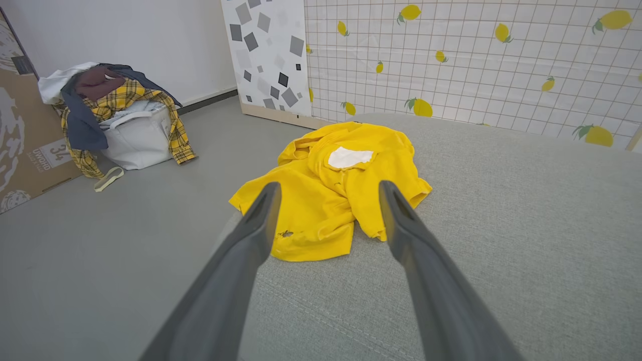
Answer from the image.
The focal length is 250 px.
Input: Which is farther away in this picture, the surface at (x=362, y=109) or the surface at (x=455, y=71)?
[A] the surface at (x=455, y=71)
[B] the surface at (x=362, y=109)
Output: [B] the surface at (x=362, y=109)
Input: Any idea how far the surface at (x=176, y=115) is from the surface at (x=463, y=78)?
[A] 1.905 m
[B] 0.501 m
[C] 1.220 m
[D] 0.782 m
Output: [C] 1.220 m
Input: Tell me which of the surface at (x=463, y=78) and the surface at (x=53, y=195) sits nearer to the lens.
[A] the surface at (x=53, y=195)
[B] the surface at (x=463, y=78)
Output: [B] the surface at (x=463, y=78)
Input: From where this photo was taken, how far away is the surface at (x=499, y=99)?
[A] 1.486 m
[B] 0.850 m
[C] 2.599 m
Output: [B] 0.850 m
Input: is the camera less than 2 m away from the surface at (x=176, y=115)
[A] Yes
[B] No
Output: [A] Yes
